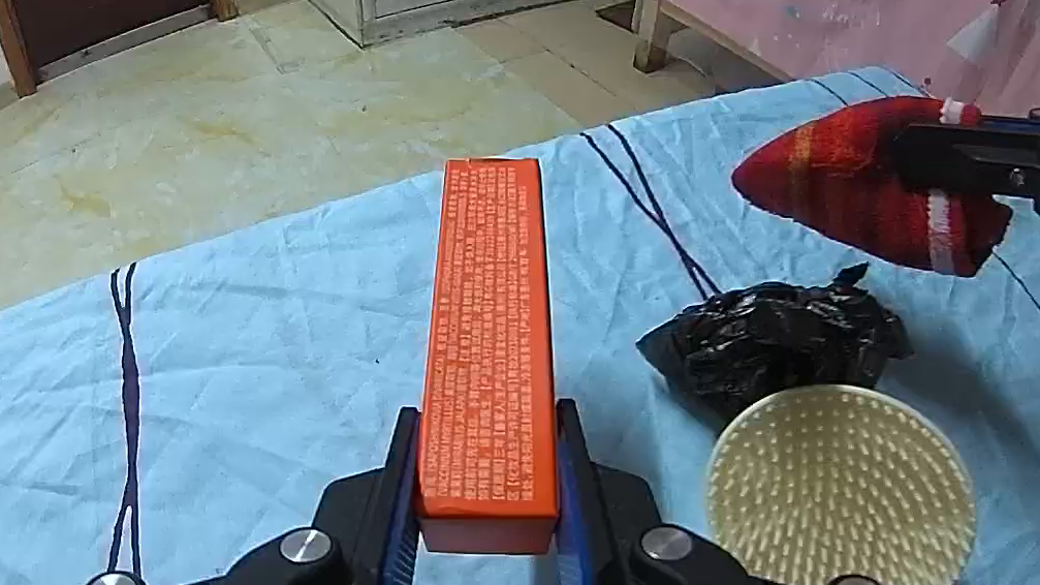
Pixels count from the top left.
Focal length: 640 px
Splitting the image down the middle, would the left piece hold more or less of the red sock seen at [843, 187] than the right piece?
less
Is a right pan the correct fix for the crumpled black plastic bag seen at [781, 347] being off-centre?
yes
